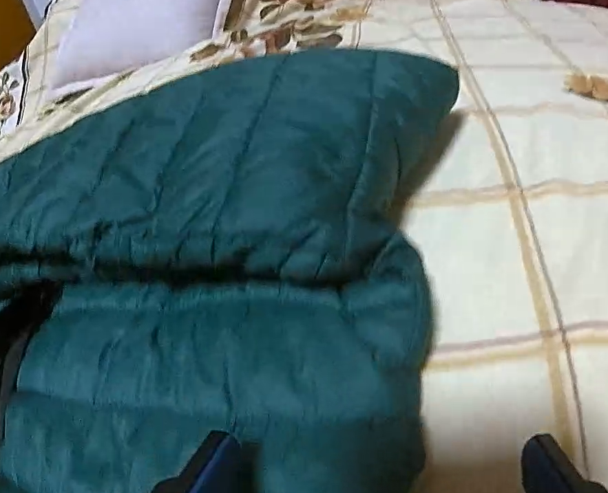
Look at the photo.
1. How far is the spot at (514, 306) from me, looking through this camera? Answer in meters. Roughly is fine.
0.16 m
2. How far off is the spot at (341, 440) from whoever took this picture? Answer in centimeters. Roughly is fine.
12 cm
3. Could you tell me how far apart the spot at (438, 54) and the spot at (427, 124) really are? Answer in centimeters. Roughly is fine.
21 cm
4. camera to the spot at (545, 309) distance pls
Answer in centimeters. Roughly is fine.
15 cm
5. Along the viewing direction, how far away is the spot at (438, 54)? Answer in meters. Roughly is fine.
0.37 m
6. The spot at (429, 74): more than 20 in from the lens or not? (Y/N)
N
